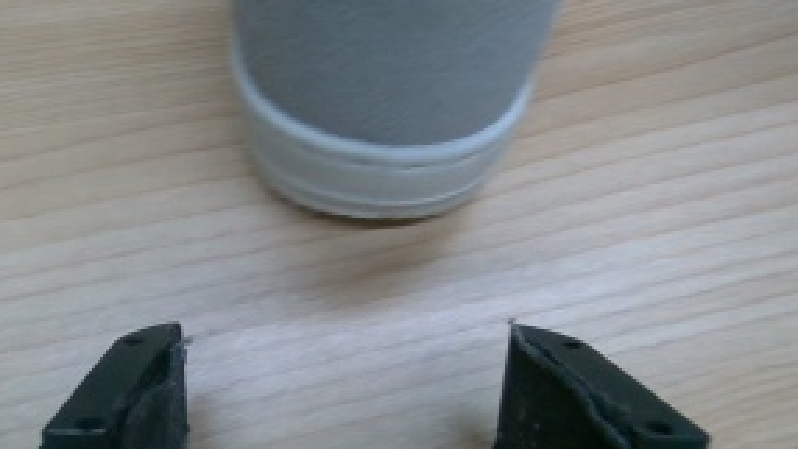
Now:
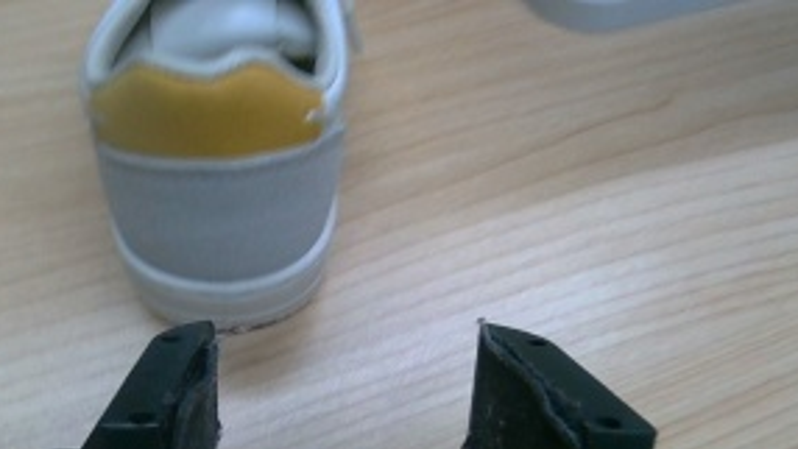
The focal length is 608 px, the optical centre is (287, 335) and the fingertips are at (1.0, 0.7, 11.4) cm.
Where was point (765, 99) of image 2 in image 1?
out of view
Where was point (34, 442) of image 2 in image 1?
[107, 336]
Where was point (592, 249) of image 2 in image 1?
out of view
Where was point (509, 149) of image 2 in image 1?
[731, 36]
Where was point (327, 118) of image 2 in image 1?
out of view
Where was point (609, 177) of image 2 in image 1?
out of view
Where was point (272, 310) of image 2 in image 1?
[431, 200]
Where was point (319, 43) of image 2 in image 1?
out of view
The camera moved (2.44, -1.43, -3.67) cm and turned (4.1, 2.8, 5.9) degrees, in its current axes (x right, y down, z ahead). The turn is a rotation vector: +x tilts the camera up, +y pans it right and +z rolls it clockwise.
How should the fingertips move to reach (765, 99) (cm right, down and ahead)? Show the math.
Same point in image 1: out of view, so can't triangulate
Depth by eye ≈ 21.7 cm
Right of the camera ≈ 17.3 cm
Down from the camera ≈ -8.5 cm
Offset = (right, down, depth) - fingertips = (17.3, -8.5, 21.7) - (1.0, 0.7, 11.4) = (16.3, -9.2, 10.3) cm
If I closed now, would that point be between the fingertips? no
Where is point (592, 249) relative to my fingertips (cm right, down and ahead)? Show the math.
Same point in image 1: out of view, so can't triangulate
Depth by eye ≈ 18.3 cm
Right of the camera = (x - centre x) · depth / focal length = (592 - 287) · 18.3 / 608 = 9.2 cm
Down from the camera = (y - centre y) · depth / focal length = (249 - 335) · 18.3 / 608 = -2.6 cm
Offset = (right, down, depth) - fingertips = (9.2, -2.6, 18.3) - (1.0, 0.7, 11.4) = (8.2, -3.3, 6.9) cm
If I closed now, would that point be between the fingertips? no
